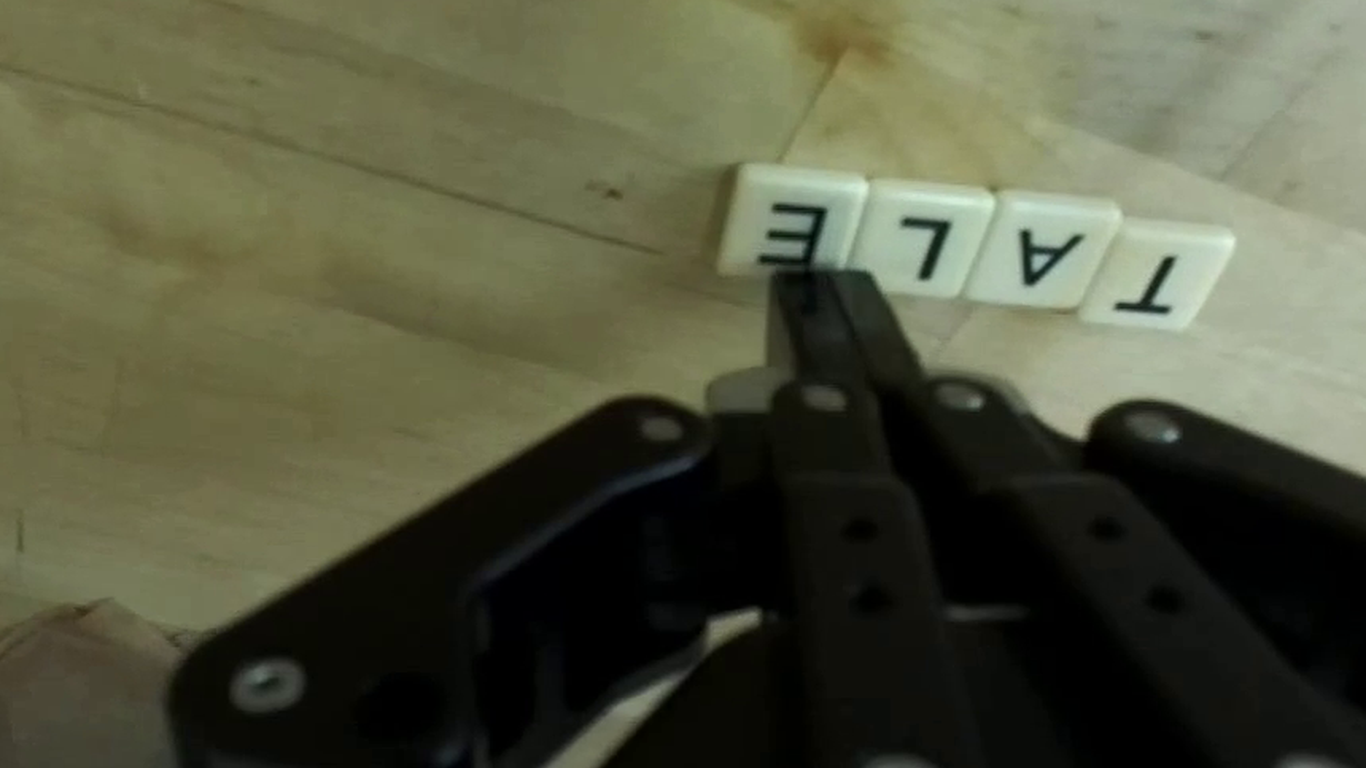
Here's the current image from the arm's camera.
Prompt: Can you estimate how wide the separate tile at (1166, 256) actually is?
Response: I'd estimate 1.9 centimeters.

